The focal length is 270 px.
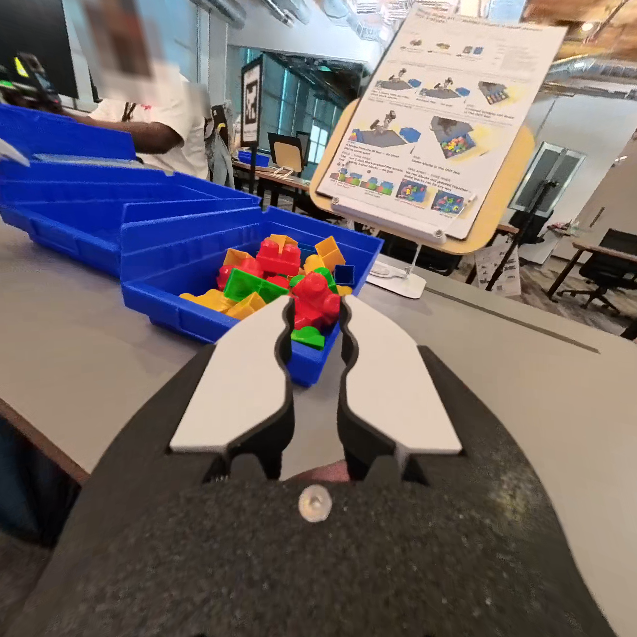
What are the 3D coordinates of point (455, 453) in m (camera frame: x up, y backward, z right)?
(-0.031, -0.062, 0.032)

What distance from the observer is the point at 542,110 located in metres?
4.85

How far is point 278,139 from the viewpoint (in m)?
2.68

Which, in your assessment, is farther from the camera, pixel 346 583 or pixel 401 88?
pixel 401 88

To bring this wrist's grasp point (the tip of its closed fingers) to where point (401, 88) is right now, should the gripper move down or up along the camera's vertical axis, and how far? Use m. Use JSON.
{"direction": "up", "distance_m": 0.422}

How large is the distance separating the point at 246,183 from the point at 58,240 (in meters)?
3.89

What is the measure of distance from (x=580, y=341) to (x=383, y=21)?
5494 mm

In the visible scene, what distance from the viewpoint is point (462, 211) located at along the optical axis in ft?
1.46

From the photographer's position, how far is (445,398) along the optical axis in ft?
0.24

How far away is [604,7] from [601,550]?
574.0cm

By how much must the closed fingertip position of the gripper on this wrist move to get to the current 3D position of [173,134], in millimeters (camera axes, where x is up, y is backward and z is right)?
(743, -948, -593)

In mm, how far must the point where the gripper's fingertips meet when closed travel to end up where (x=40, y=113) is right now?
959

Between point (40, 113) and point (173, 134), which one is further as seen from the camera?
point (173, 134)

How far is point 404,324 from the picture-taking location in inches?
16.68

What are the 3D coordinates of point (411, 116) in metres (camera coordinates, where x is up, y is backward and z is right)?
(0.367, -0.486, 0.170)

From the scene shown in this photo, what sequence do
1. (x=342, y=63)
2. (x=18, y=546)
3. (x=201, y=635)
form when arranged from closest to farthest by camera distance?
1. (x=201, y=635)
2. (x=18, y=546)
3. (x=342, y=63)

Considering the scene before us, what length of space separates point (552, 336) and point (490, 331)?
15.9 centimetres

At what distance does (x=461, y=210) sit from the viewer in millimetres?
446

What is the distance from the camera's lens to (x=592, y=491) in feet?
0.76

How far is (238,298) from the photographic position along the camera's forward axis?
284 mm

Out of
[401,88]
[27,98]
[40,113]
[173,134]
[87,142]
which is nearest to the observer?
[401,88]

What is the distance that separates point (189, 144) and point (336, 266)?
48.77 inches

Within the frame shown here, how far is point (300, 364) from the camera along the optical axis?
0.739 feet

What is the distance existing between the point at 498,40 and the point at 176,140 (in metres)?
1.13

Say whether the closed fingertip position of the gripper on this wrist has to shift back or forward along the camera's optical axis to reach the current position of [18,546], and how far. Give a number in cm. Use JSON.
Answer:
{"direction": "forward", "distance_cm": 5.5}

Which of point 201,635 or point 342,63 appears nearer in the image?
point 201,635

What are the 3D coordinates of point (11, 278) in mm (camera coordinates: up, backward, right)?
(45, -300, -345)
